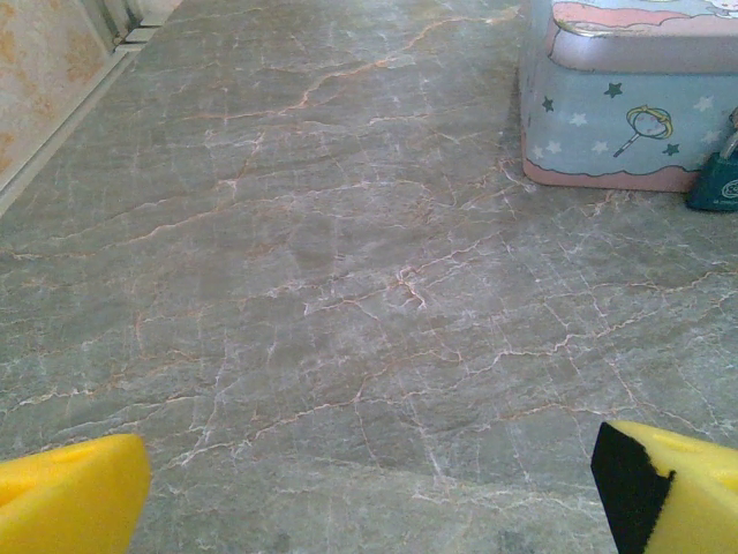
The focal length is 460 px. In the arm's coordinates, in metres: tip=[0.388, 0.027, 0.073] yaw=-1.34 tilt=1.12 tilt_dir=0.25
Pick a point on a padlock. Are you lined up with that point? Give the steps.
Padlock: pixel (717, 185)
Where the gripper would land if lowered straight down: (379, 512)
Offset right in the picture ~ 0.150 m
Offset up in the picture ~ 0.124 m
Picture right, in the arm's axes = (cos(yaw), sin(yaw)) = (cos(-1.34), sin(-1.34)) = (0.229, -0.973)
Picture up, in the arm's axes = (-sin(yaw), cos(yaw)) = (0.973, 0.229)
Move = offset right * picture right + offset up * picture up = 0.150 * (0.229, -0.973) + 0.124 * (0.973, 0.229) = (0.155, -0.118) m
Goal = tip + move = (0.388, 0.027) + (0.155, -0.118) = (0.543, -0.091) m
Distance to move = sqrt(0.155**2 + (-0.118)**2) = 0.195 m
Lined up (within 0.02 m)? 0.195 >= 0.02, so no
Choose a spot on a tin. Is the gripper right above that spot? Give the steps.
Tin: pixel (611, 115)
Where the gripper would land if lowered straight down: (379, 512)
Offset right in the picture ~ 0.102 m
Offset up in the picture ~ 0.140 m
Picture right, in the arm's axes = (cos(yaw), sin(yaw)) = (cos(-1.34), sin(-1.34)) = (0.229, -0.973)
Picture up, in the arm's axes = (-sin(yaw), cos(yaw)) = (0.973, 0.229)
Move = offset right * picture right + offset up * picture up = 0.102 * (0.229, -0.973) + 0.140 * (0.973, 0.229) = (0.160, -0.067) m
Goal = tip + move = (0.388, 0.027) + (0.160, -0.067) = (0.548, -0.040) m
Distance to move = sqrt(0.160**2 + (-0.067)**2) = 0.173 m
Lined up (within 0.02 m)? 0.173 >= 0.02, so no
